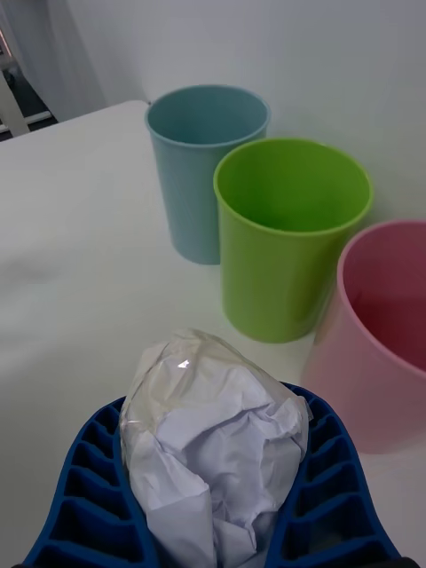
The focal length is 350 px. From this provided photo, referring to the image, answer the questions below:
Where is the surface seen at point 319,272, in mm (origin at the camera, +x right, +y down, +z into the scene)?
(115, -15, 368)

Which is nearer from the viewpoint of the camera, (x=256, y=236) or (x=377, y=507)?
(x=256, y=236)

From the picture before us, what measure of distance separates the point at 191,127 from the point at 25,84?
3282 mm

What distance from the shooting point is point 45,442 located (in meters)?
0.42

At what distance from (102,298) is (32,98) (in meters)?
3.12

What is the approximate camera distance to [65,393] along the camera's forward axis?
45.8cm

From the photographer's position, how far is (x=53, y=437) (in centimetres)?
42.5

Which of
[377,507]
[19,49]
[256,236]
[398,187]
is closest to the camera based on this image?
[256,236]

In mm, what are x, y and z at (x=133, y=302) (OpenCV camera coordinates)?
(-118, 24, 543)

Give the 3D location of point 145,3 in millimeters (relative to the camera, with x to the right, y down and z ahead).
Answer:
(-137, -610, 743)

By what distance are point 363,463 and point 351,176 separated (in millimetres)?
329

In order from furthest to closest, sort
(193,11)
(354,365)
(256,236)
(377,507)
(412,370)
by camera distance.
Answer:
(193,11) > (377,507) > (256,236) > (354,365) > (412,370)

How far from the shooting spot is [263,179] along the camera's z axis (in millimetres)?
453

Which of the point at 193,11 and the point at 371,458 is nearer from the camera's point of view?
the point at 371,458

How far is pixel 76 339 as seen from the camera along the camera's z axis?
0.51 m

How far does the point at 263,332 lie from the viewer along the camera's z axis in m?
0.47

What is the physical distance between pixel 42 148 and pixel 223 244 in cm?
64.1

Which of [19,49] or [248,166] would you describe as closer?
[248,166]

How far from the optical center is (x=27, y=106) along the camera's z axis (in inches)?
111.02

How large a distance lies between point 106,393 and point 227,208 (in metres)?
0.29

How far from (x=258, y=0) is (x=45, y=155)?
0.55m

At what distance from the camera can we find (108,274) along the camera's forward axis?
57.7 cm

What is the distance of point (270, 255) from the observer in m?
0.34
